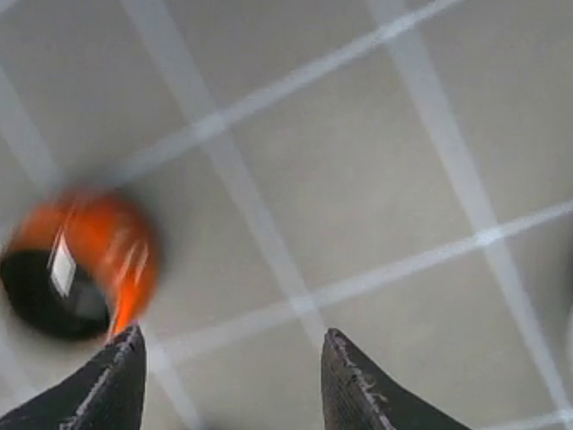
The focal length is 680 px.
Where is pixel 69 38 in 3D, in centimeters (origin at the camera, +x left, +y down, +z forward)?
(11.5, -9.3, 35.6)

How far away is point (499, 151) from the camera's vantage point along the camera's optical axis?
12.73 inches

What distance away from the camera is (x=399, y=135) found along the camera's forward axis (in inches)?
13.07

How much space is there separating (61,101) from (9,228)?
91 mm

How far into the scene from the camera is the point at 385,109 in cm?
33.0

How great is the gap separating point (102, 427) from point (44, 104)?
1.004 ft

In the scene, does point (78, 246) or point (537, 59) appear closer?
point (537, 59)

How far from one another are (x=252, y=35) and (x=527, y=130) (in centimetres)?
13.6

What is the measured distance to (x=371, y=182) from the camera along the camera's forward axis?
1.124ft

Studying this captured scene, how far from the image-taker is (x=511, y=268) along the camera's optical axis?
339mm

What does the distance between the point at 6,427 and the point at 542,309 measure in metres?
0.305

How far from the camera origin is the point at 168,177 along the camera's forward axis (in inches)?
14.47

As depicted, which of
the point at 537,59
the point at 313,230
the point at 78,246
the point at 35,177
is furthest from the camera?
the point at 35,177

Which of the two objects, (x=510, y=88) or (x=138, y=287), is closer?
(x=510, y=88)

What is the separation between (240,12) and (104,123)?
0.317 ft

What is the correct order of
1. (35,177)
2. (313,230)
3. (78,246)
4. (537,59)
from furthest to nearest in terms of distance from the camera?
(35,177)
(313,230)
(78,246)
(537,59)

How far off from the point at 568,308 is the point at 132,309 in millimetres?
219

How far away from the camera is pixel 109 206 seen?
0.359 meters

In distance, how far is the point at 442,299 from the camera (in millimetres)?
353

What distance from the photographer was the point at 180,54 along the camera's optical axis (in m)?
0.345

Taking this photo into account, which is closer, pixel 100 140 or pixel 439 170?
pixel 439 170

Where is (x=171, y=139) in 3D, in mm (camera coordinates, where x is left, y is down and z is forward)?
(61, -40, 360)

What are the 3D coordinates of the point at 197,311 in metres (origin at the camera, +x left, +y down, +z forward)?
(0.052, 0.057, 0.391)
